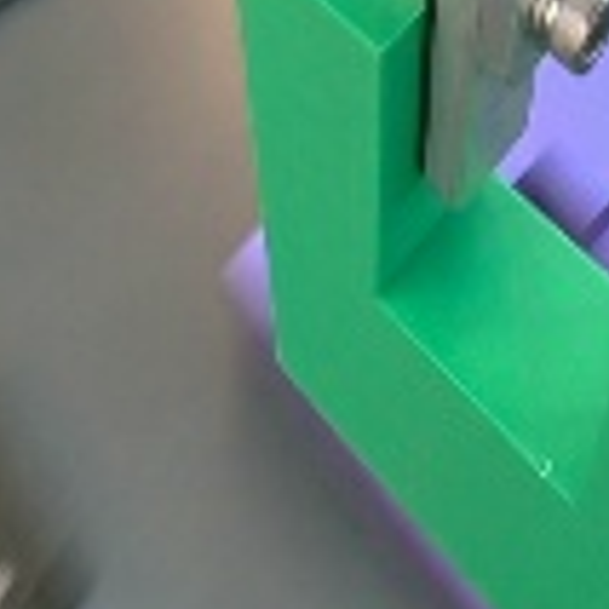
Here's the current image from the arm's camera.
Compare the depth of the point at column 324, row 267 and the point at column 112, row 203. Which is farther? The point at column 112, row 203 is farther.
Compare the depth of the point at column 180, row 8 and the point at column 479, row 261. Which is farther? The point at column 180, row 8 is farther.
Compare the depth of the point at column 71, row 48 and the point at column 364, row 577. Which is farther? The point at column 71, row 48 is farther.
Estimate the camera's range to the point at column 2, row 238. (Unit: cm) Estimated at 47.7 cm.
